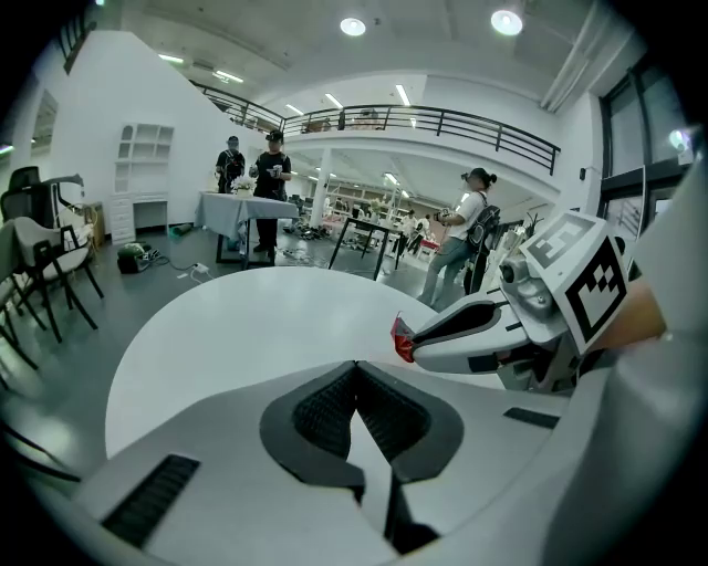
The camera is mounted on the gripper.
Operator: How much distance separates the camera from the wrapper at column 404, row 339?
A: 0.17m B: 0.12m
Robot: A
Operator: How much extra distance from the camera does point column 388, row 271 have compared with point column 334, row 342?
A: 4.04m B: 5.85m C: 2.79m
Robot: C
Operator: What's the distance to point column 335, row 139 from the camera position?
A: 12.94m B: 7.09m C: 3.88m D: 23.63m
Robot: C
Operator: Which of point column 360, row 345 and point column 313, row 209 is at the front, depth-wise?
A: point column 360, row 345 B: point column 313, row 209
Robot: A
Operator: Give me the range from the camera to point column 270, row 176.
A: 1.79m B: 2.82m
Robot: A
Operator: How far does the camera sit from point column 256, row 133?
A: 0.93m B: 3.97m C: 1.92m D: 8.17m
Robot: B
